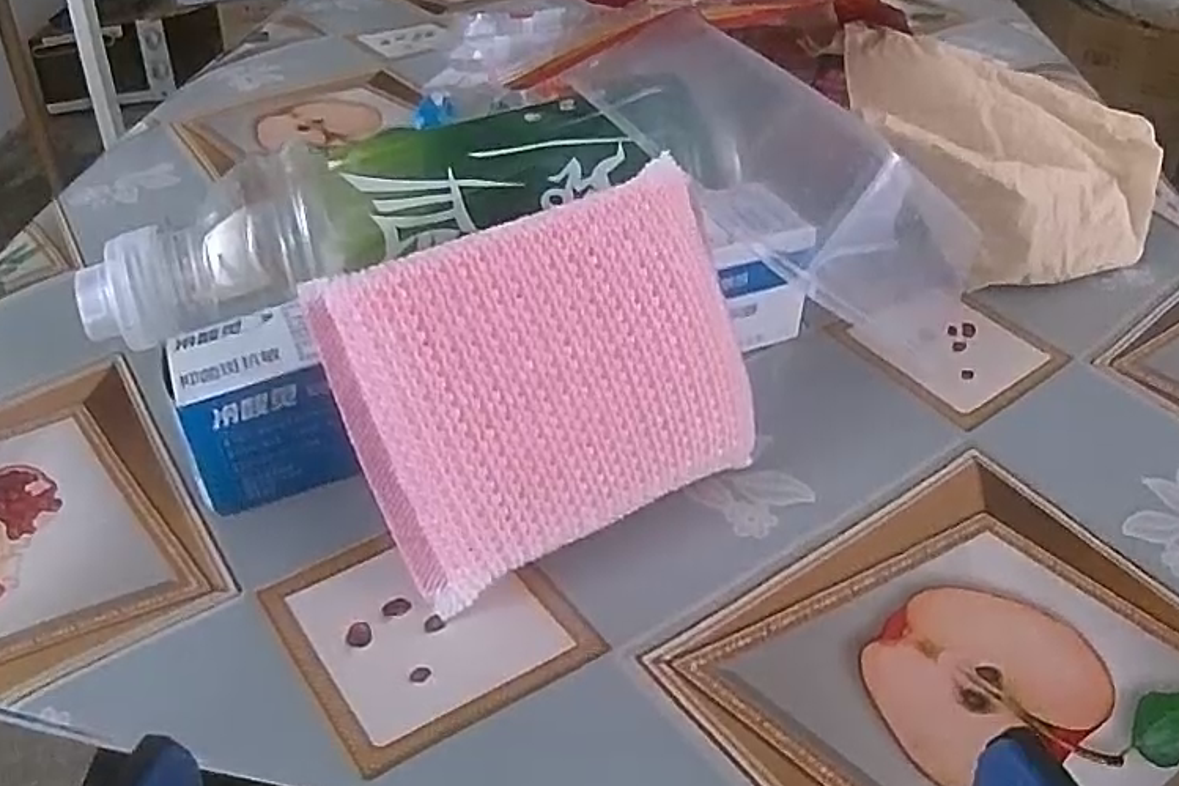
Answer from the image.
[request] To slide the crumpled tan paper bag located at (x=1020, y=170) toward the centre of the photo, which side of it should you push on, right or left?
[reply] right
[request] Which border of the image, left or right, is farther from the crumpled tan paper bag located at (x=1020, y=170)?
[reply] left
